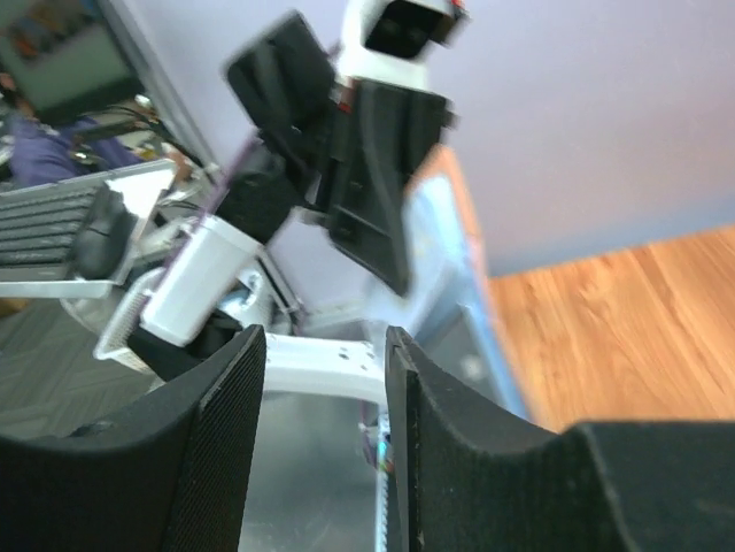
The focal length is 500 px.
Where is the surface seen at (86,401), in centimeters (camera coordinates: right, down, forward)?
(-141.6, 63.5, 241.6)

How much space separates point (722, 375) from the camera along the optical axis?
0.571 metres

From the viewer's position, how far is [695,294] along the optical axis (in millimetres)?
665

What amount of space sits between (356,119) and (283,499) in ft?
1.748

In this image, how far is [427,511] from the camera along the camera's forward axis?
7.0 cm

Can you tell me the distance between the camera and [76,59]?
0.557 metres

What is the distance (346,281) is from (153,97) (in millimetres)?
428

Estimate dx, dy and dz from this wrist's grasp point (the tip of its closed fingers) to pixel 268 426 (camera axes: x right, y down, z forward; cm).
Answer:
(-14.0, 21.1, 60.1)

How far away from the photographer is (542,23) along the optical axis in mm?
617

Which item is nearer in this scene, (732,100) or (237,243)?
(237,243)

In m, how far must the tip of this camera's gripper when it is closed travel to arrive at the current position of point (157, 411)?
0.071

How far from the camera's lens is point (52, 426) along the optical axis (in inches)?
92.95

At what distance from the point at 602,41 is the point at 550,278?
33.4 cm

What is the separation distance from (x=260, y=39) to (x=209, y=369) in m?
0.287

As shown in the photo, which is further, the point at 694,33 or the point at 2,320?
the point at 2,320

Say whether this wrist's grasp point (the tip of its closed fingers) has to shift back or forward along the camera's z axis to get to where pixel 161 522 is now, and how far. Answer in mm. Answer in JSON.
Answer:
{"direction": "back", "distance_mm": 86}

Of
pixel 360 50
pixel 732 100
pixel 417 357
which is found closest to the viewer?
pixel 417 357

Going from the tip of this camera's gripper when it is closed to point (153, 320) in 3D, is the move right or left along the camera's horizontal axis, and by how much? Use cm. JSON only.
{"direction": "left", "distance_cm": 20.3}

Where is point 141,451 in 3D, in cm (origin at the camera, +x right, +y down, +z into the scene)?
(-2.6, 2.0, 5.5)

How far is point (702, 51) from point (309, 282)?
2.151 feet

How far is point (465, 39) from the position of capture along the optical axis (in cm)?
63.2

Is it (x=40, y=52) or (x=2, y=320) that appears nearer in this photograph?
(x=40, y=52)

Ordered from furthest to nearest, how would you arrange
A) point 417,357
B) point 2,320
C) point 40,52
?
1. point 2,320
2. point 40,52
3. point 417,357

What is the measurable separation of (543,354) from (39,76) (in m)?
0.766

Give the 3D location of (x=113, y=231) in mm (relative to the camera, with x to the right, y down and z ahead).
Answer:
(-293, -51, 554)

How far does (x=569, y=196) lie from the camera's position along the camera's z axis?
76.2 cm

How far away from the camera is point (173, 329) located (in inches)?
19.45
